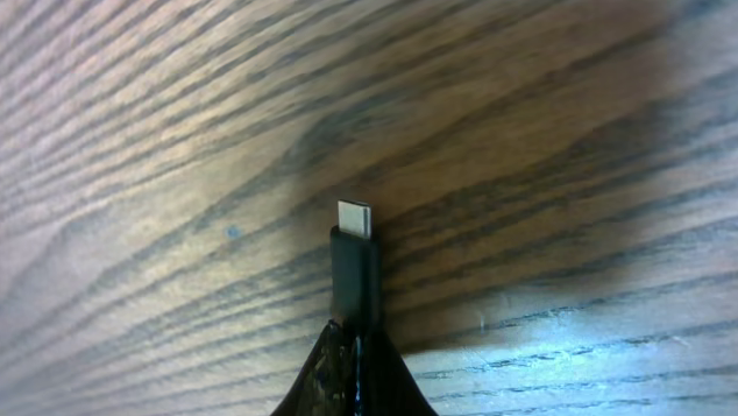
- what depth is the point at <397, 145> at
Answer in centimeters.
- About 7.8 cm.
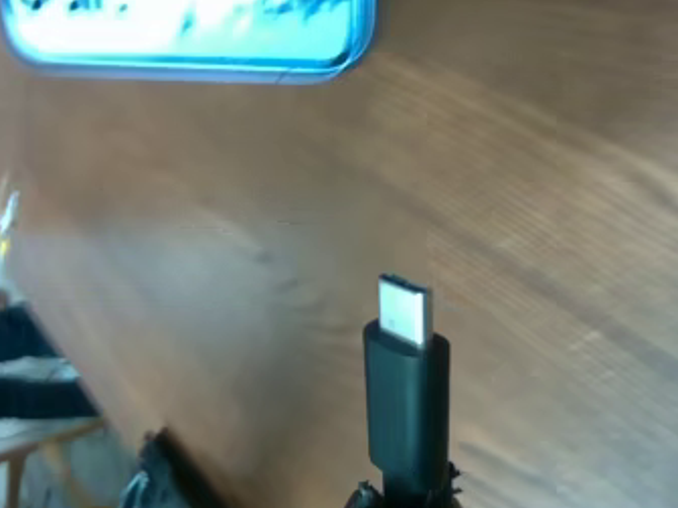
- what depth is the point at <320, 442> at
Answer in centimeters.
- About 44.4 cm.
